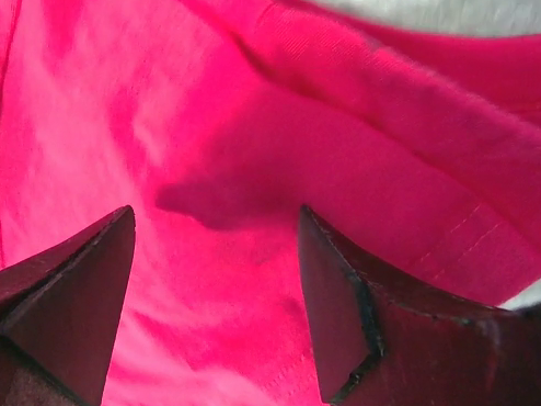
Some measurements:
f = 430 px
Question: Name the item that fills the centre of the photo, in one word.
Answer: Fabric

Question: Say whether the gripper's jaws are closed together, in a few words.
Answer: No, they are apart

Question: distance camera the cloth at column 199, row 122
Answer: 13.9 cm

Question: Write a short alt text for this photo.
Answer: Gripper over crumpled pinkish-red fabric

